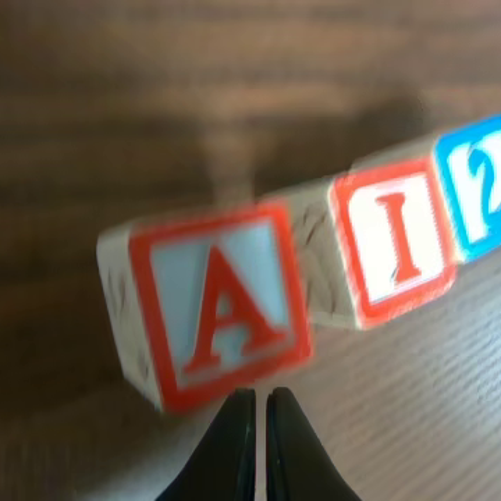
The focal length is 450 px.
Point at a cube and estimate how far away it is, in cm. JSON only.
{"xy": [201, 279], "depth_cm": 7.4}
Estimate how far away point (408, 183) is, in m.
0.10
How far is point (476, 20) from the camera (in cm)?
15.9
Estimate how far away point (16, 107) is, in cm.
8.9
